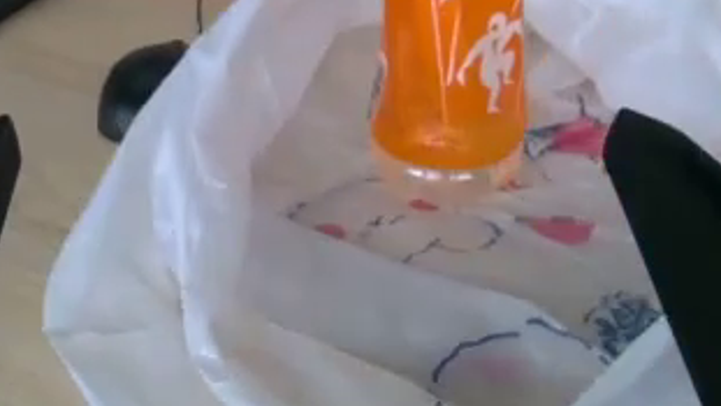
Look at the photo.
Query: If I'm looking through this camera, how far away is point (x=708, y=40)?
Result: 37.0 centimeters
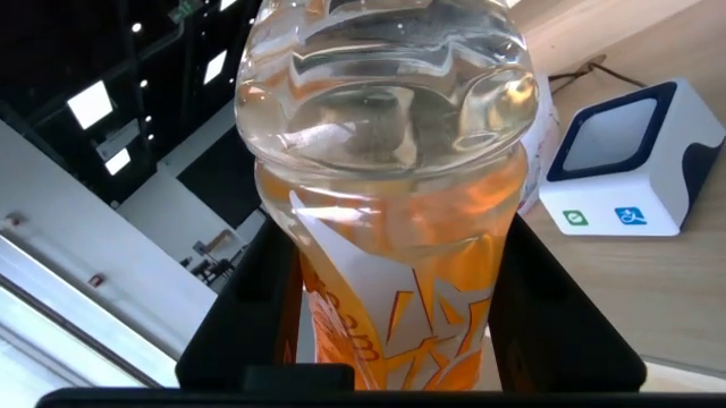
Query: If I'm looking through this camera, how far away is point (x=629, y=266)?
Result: 28.4 centimeters
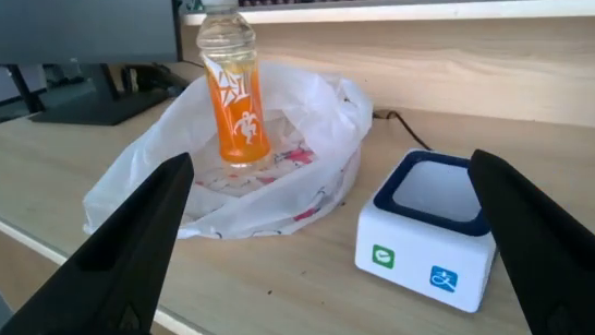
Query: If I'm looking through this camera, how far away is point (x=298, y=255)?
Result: 32.5 centimeters
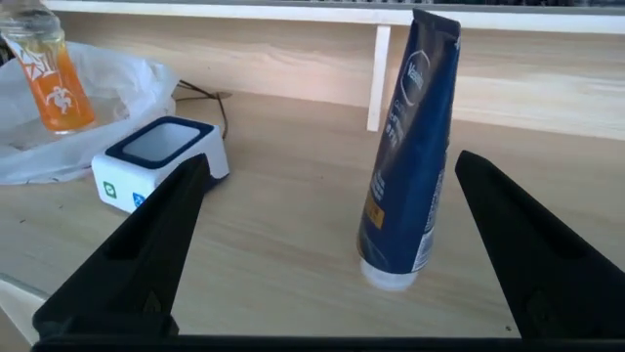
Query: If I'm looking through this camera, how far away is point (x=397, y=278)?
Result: 24.5 centimeters
